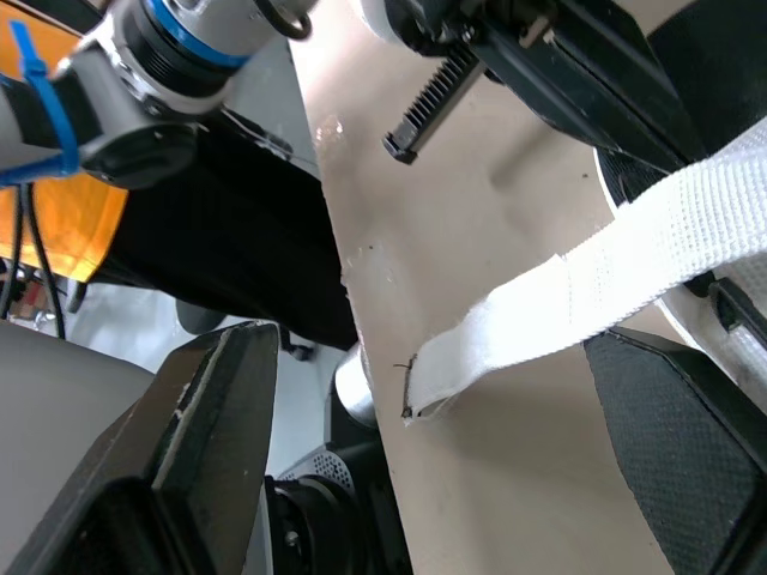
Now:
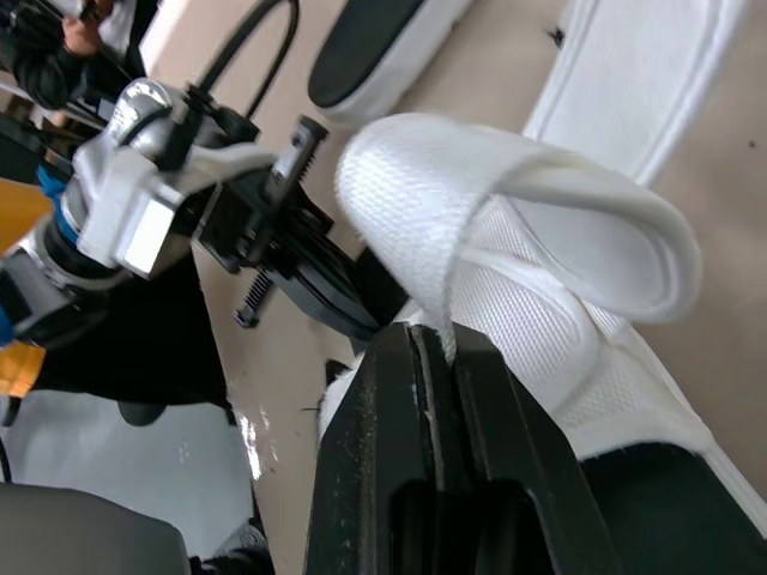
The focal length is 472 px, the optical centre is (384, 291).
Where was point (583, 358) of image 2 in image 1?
out of view
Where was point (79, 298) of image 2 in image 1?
[162, 123]
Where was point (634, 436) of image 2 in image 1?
out of view
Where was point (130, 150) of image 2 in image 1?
out of view
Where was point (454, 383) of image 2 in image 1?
on the gripper
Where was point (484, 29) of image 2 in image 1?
out of view
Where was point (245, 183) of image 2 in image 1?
out of view
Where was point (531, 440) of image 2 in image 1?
on the gripper
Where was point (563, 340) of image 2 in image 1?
out of view
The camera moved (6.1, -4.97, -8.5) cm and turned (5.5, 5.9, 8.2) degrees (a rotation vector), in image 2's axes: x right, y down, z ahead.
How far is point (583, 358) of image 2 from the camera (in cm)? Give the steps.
In image 1: out of view, so can't triangulate
Depth: about 11.4 cm
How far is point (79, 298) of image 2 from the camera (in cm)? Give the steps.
In image 1: (162, 123)
Lens distortion: small
Corrected for the turn = (162, 123) rotated by (-5.5, -5.9, -8.2) degrees = (87, 202)
Disparity in y = 202 - 298 = -96 px
Pixels from centre = 202 - 291 = -89 px
Depth = (focal length * move down - pixels from centre * move ahead) / disparity = (472 * (-4.97) - (-89) * (-8.5)) / (-96) = (-2345.84 - 756.5) / (-96) = -3102.34 / (-96) = 32.3 cm
